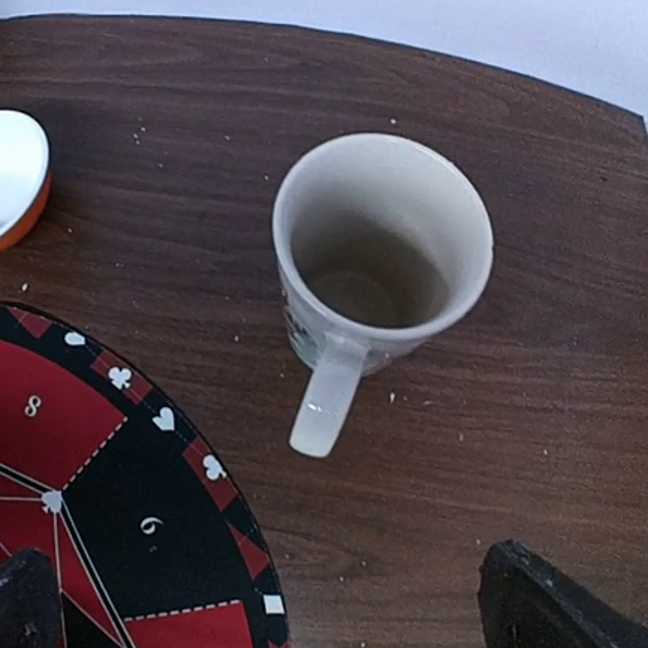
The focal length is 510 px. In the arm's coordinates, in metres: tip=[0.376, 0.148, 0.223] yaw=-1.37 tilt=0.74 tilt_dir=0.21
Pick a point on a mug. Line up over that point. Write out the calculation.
Mug: at (382, 247)
Where the gripper would land: (272, 514)
Error right in the picture ≈ 0.067 m
Error up in the picture ≈ 0.149 m
Picture right, in the arm's axes = (cos(yaw), sin(yaw)) = (cos(-1.37), sin(-1.37)) = (0.199, -0.980)
Picture up, in the arm's axes = (-sin(yaw), cos(yaw)) = (0.980, 0.199)
Move = error right × picture right + error up × picture up = 0.067 × (0.199, -0.980) + 0.149 × (0.980, 0.199) = (0.159, -0.036) m
New position = tip + move = (0.376, 0.148) + (0.159, -0.036) = (0.535, 0.112) m
Length of the move = √(0.159² + (-0.036)²) = 0.163 m
Lined up before moving (within 0.02 m)? 0.163 ≥ 0.02, so no
